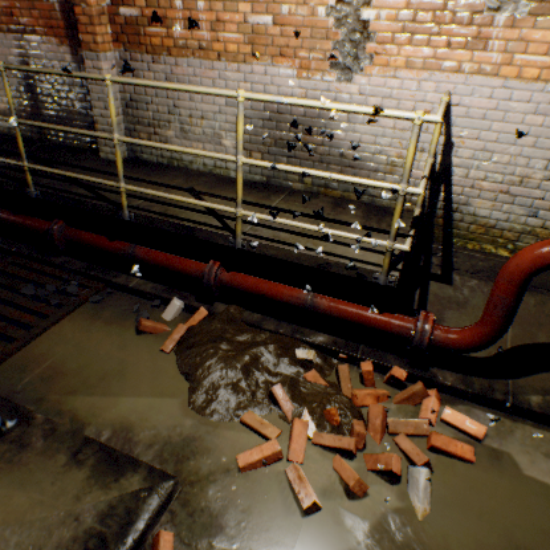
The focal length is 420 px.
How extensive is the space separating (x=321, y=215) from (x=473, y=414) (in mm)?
2885

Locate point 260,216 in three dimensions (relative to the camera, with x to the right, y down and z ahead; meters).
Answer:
(-0.13, -0.51, 3.61)

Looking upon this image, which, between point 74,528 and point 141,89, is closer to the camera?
point 74,528

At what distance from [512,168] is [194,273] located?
10.5 ft

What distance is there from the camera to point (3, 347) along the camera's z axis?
3812mm

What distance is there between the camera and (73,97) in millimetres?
5455

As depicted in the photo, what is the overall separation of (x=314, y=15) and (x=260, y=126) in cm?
123

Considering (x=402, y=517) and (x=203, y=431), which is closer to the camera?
(x=402, y=517)

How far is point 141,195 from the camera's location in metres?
4.53

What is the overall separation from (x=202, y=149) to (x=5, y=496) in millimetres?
3917

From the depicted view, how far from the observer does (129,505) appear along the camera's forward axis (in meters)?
2.62

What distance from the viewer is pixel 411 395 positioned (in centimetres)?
359

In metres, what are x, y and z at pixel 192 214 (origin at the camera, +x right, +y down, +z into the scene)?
(-0.83, -0.62, 4.20)

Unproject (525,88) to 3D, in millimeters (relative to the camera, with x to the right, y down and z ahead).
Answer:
(2149, -1614, 3644)

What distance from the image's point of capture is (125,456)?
2896 mm

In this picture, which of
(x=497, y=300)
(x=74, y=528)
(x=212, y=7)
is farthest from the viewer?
(x=212, y=7)

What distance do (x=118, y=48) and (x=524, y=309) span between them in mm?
5265

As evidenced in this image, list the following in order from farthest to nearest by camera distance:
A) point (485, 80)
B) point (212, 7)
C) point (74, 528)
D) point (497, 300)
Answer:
point (212, 7) > point (485, 80) > point (497, 300) > point (74, 528)

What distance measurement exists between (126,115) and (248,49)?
75.2 inches

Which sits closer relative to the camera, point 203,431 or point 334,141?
point 203,431

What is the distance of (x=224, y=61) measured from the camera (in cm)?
448

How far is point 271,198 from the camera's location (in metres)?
4.67

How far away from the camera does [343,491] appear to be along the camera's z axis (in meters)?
2.93
